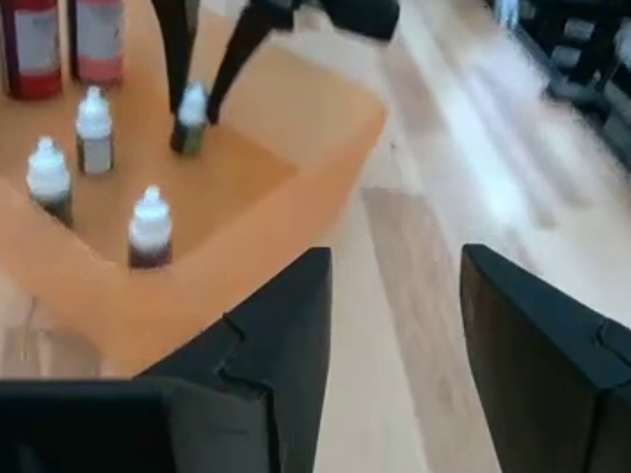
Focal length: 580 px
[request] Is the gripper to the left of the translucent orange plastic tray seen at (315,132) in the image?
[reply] No
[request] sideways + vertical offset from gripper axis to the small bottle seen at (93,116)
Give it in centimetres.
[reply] You'd move 14.8 centimetres left and 2.0 centimetres down.
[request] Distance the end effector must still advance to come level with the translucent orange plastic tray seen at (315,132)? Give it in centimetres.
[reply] Roughly 25.7 centimetres ahead of the tips.
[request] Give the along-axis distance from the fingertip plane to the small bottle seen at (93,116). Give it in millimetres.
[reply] Around 202 millimetres forward.
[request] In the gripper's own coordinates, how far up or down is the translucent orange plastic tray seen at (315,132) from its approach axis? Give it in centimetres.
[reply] Move the gripper 4.4 centimetres down.
